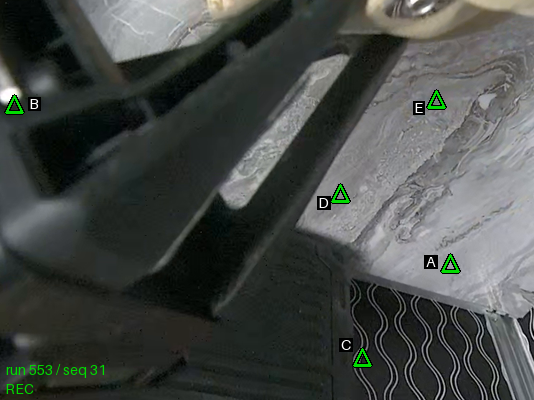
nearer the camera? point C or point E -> Point E
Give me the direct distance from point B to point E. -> 47.0 cm
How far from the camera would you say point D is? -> 58.3 cm
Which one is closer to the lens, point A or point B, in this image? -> Point B
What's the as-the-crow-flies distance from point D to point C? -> 22.1 cm
